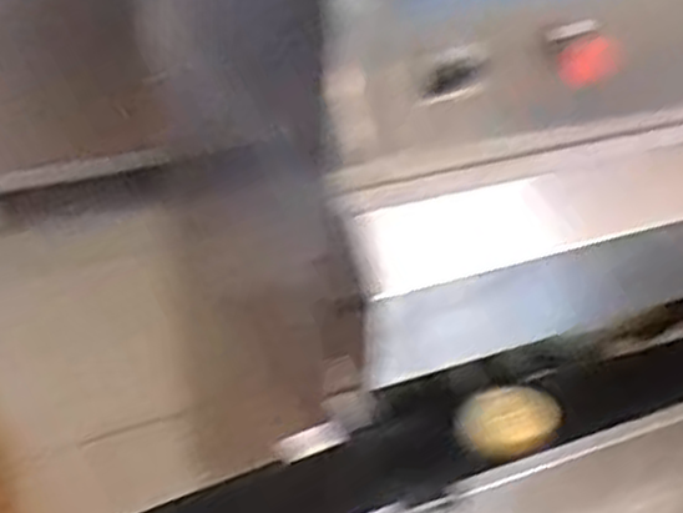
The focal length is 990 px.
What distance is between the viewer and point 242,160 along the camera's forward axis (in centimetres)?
181.4

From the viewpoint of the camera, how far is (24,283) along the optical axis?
260.4 cm

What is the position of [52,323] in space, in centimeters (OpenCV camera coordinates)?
(-73.3, 17.5, 260.1)

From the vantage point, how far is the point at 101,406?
8.586 feet

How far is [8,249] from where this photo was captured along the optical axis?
2566mm

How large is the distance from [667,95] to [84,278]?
1.697 metres

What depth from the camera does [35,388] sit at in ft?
8.989

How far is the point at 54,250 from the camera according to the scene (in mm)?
2482

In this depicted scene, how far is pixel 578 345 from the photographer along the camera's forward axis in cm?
112.2

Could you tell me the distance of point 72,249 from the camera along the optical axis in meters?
2.436

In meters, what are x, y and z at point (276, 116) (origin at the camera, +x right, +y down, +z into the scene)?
(-0.117, -0.253, 1.857)

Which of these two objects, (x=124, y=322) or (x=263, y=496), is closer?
(x=263, y=496)

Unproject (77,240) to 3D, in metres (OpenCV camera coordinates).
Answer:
(-0.617, -0.035, 2.411)

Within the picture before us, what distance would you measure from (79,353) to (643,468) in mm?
1851

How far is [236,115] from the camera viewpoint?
1907 millimetres

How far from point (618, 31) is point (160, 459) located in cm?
116.7

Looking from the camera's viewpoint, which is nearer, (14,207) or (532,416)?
(532,416)

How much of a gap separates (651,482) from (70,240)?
5.665 feet

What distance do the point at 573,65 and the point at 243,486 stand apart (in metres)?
0.475

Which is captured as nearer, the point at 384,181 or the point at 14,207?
the point at 384,181

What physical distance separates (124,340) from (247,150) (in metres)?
0.848
